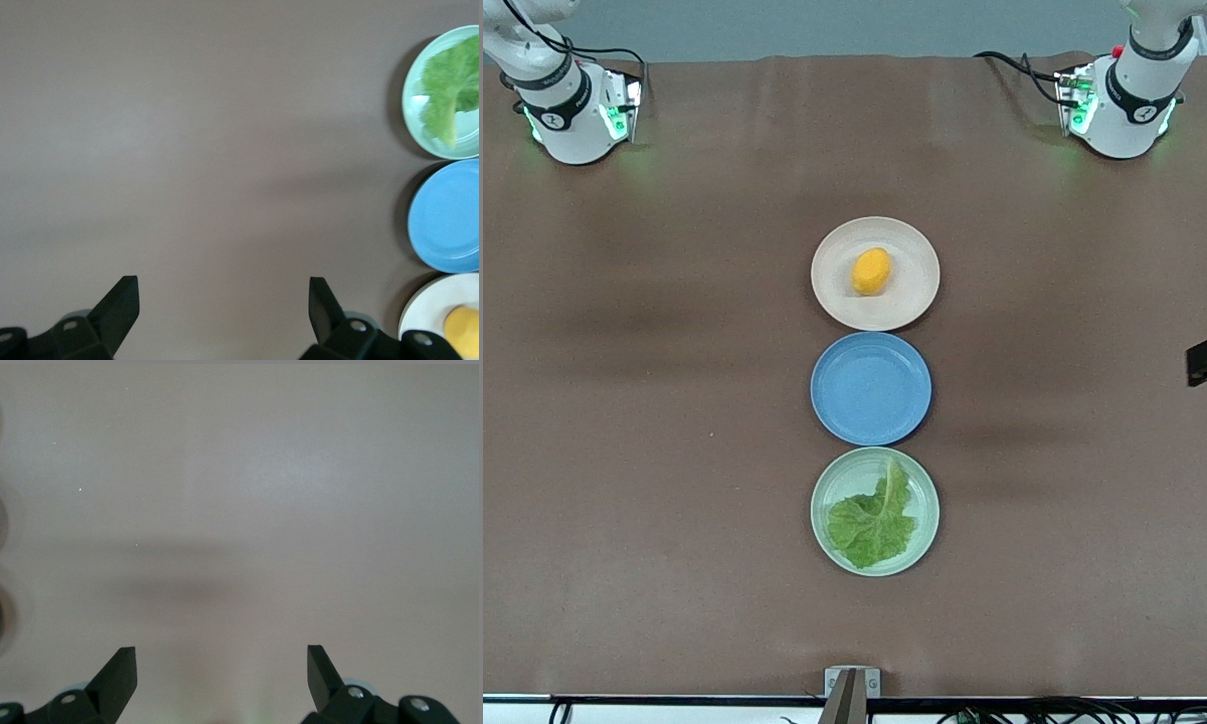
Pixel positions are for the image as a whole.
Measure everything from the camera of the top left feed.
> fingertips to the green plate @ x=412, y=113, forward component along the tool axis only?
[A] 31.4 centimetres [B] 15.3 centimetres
A
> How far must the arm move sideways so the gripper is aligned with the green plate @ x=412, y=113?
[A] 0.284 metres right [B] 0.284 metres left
A
